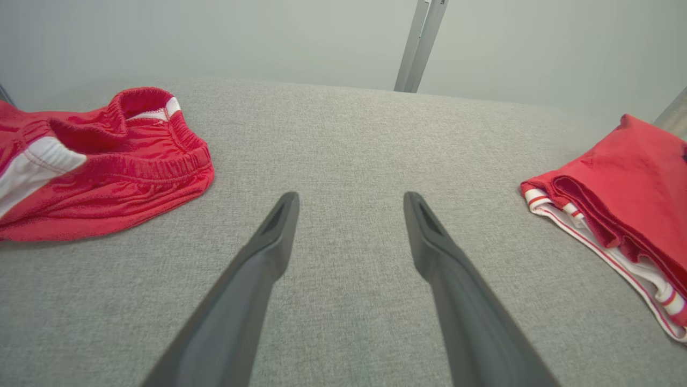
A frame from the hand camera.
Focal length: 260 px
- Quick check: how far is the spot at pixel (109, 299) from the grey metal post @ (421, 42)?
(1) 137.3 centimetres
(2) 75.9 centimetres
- 2
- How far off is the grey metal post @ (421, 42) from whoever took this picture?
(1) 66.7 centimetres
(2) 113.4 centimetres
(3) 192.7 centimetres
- 1
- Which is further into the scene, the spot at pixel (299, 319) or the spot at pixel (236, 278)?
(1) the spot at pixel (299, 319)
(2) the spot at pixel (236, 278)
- 1
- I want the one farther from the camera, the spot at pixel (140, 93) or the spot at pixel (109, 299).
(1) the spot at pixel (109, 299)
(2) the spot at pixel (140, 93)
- 2
